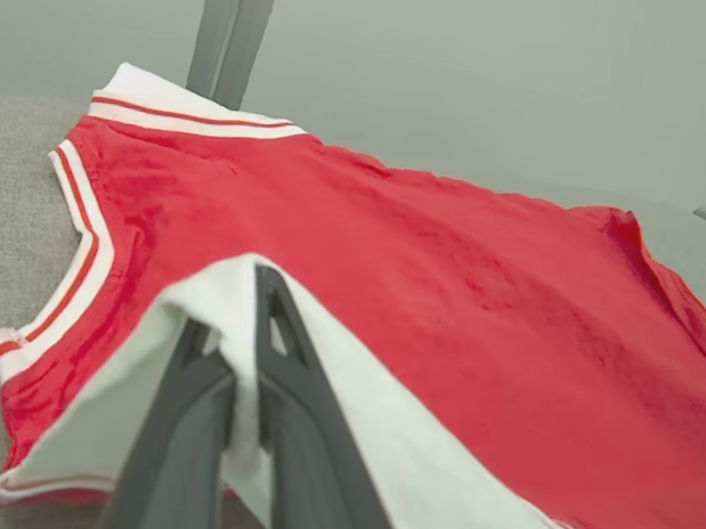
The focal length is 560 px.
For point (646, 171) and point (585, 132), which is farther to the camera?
point (646, 171)

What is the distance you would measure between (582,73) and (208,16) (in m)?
0.55

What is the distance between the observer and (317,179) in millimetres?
367

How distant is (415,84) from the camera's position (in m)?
0.78

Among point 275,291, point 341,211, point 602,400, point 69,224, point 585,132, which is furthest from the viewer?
point 585,132

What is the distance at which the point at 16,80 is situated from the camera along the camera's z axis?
56.9 cm

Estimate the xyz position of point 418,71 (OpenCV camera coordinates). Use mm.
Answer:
(83, -257, 768)

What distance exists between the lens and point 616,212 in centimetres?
48.7

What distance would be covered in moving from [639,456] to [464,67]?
613mm

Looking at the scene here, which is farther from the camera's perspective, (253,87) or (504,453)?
(253,87)

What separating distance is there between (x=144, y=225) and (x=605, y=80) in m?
0.83

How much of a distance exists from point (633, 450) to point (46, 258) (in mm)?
285

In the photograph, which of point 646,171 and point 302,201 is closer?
point 302,201

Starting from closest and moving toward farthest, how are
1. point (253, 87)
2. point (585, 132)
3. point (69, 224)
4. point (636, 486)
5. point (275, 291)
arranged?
point (275, 291) → point (69, 224) → point (636, 486) → point (253, 87) → point (585, 132)

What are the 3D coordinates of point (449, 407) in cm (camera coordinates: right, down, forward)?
(4.0, 6.1, 25.3)

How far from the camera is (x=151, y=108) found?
1.064 ft

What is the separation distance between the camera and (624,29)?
846 millimetres

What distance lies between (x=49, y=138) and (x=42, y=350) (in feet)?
0.57

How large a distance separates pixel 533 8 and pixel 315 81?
293 millimetres

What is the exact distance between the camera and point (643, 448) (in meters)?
0.30

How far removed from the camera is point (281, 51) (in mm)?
676

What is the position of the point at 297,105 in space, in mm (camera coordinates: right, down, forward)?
(-73, -211, 734)

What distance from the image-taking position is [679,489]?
0.28m
